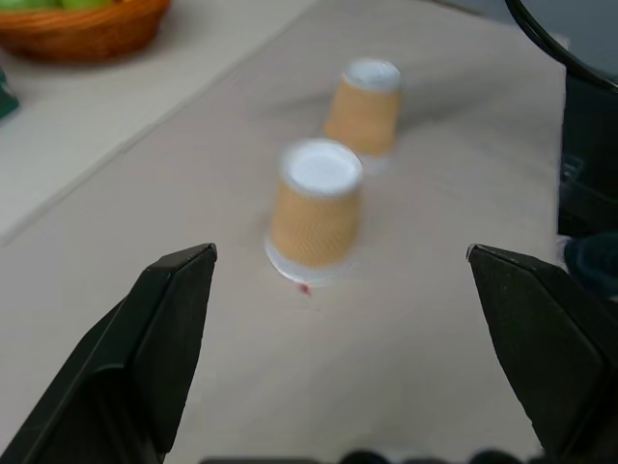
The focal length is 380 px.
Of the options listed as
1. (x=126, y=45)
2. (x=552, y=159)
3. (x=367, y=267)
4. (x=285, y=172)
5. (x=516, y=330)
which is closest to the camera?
(x=516, y=330)

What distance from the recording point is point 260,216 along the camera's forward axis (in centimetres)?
31.4

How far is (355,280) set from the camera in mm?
279

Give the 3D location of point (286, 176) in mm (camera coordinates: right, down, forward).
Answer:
(-13, -36, 236)

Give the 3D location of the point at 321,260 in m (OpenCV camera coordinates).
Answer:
(0.009, 0.018, 0.267)

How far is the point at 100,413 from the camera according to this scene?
5.8cm

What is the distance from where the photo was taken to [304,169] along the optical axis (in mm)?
239

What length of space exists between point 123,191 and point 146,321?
29.5cm

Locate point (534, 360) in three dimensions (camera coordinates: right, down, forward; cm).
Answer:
(4.6, 2.5, 7.6)

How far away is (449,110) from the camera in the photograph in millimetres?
434

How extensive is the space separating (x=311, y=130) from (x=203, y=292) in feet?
1.08

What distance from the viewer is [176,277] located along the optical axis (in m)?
0.07

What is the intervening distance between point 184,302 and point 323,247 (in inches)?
7.29

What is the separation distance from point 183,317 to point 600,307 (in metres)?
0.08

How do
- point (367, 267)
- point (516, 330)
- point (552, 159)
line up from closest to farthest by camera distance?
1. point (516, 330)
2. point (367, 267)
3. point (552, 159)

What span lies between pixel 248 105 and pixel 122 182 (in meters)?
0.16

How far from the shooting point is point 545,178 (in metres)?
0.37

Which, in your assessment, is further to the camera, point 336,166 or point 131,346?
point 336,166

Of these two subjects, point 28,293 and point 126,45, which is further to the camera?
point 126,45

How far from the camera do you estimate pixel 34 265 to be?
0.27 meters

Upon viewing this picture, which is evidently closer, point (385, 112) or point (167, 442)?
point (167, 442)

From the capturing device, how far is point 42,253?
27.9 cm

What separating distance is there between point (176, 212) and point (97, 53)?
26.6cm
